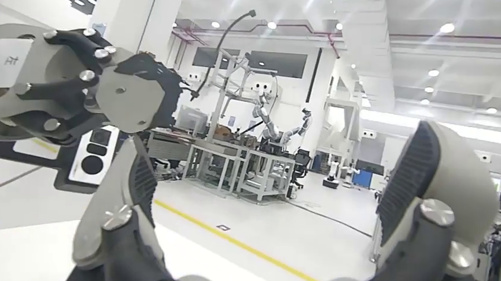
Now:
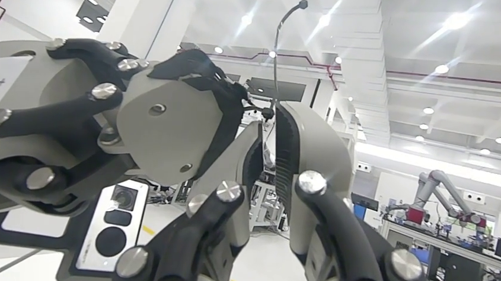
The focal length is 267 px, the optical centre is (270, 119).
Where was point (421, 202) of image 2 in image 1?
hidden
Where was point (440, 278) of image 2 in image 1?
hidden
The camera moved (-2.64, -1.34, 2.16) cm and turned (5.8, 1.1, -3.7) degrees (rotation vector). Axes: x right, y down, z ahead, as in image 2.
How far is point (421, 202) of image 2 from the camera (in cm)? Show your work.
Same point in image 1: hidden, so can't triangulate
Depth by eye ≈ 241.4 cm
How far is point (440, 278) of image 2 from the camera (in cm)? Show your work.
Same point in image 1: hidden, so can't triangulate
Depth by eye ≈ 220.6 cm
